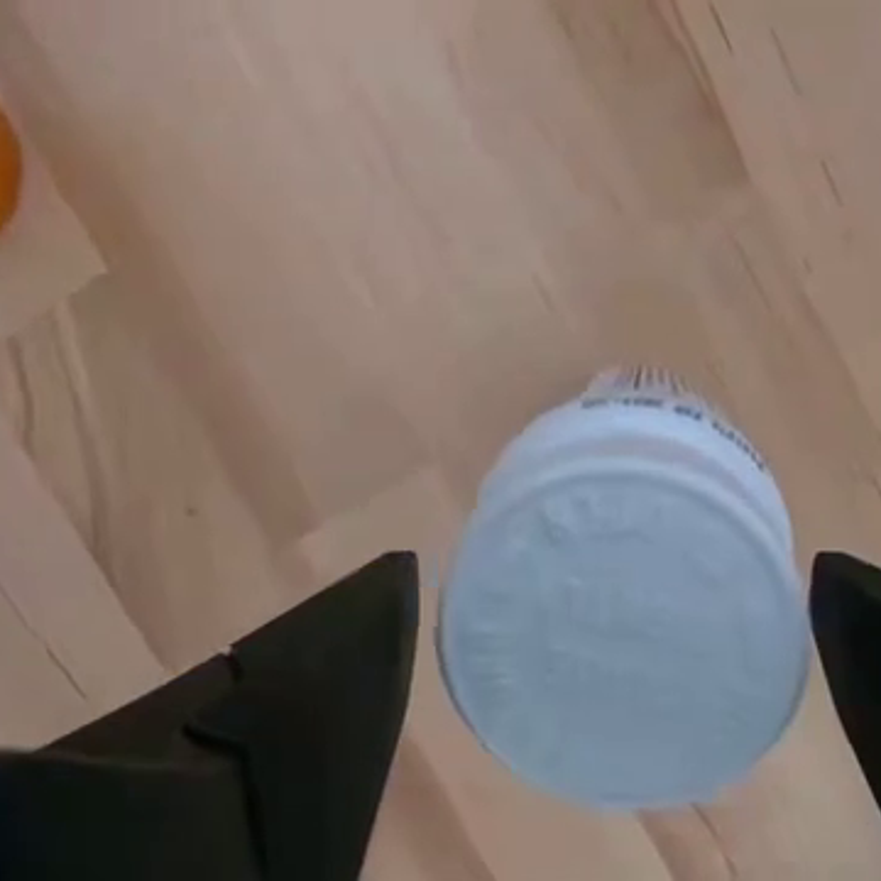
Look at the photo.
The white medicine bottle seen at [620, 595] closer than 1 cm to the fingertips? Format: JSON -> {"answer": false}
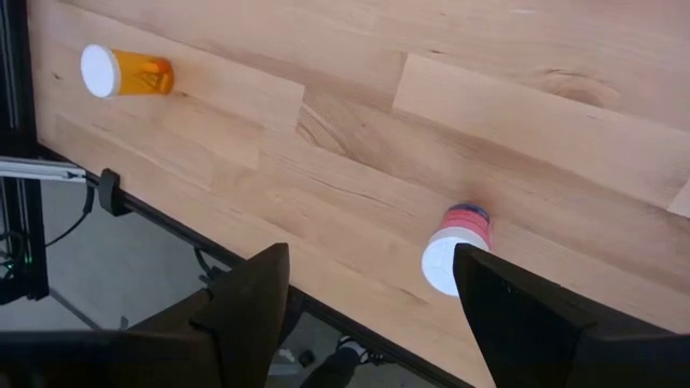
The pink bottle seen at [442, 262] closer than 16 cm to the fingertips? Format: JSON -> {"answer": true}
